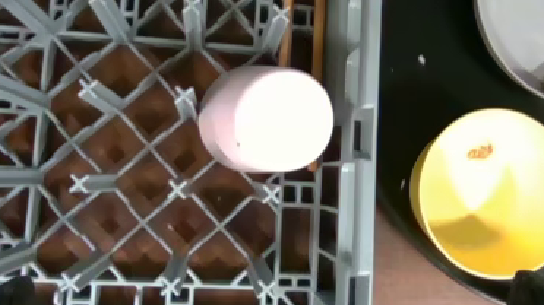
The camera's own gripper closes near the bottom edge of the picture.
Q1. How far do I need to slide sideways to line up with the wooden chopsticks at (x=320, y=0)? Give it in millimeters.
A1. Close to 33 mm to the right.

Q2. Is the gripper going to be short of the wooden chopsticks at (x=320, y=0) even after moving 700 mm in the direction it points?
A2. no

